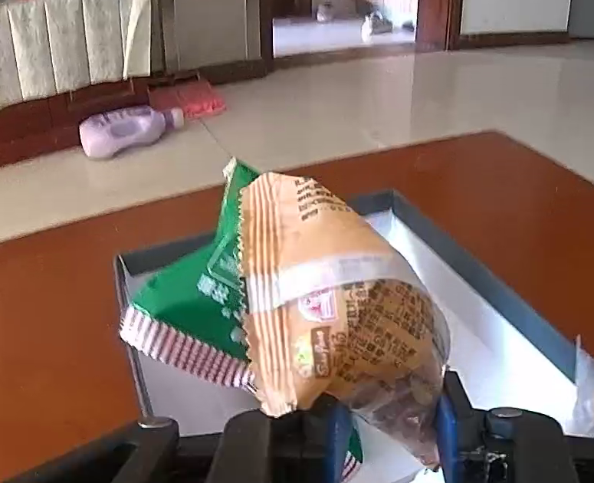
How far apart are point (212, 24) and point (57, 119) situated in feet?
2.41

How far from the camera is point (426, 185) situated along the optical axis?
444 mm

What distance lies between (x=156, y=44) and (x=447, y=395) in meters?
2.14

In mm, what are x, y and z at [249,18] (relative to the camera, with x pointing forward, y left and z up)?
(2110, 209, 871)

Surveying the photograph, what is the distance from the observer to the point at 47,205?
1432 millimetres

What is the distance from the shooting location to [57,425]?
25.3 cm

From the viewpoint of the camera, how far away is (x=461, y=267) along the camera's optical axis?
0.917 ft

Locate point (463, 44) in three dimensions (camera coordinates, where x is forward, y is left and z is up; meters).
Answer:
(2.568, -0.785, 0.968)

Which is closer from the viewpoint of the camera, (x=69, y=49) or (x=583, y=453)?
(x=583, y=453)

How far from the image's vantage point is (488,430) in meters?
0.10

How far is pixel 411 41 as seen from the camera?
276.4 centimetres

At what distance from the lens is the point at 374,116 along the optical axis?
1.82 meters

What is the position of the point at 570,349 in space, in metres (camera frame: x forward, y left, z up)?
(0.212, -0.112, -0.045)

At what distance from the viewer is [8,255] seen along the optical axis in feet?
1.25

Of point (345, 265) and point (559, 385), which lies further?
point (559, 385)

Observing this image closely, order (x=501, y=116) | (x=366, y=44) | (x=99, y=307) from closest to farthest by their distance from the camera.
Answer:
(x=99, y=307) → (x=501, y=116) → (x=366, y=44)

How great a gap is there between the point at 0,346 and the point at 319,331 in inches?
10.68

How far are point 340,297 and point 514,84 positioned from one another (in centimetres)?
227.3

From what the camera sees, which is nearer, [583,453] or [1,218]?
[583,453]

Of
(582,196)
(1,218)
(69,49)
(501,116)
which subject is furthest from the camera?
(501,116)

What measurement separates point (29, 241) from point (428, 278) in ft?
0.95

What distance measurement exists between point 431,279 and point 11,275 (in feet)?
0.92

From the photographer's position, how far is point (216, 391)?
0.26 m
